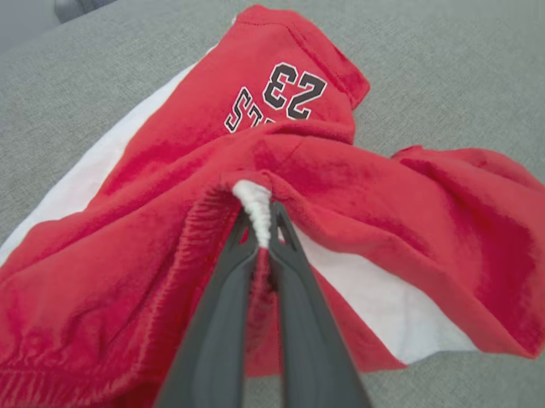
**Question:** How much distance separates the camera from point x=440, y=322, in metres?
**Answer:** About 0.146m

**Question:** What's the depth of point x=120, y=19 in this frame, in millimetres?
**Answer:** About 221mm

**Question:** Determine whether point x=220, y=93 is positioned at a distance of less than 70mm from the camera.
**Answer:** No

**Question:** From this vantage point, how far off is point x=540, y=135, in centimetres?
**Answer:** About 23.1cm

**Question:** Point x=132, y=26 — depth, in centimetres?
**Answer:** About 21.7cm

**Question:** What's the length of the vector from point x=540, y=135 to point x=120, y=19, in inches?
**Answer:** About 14.5in

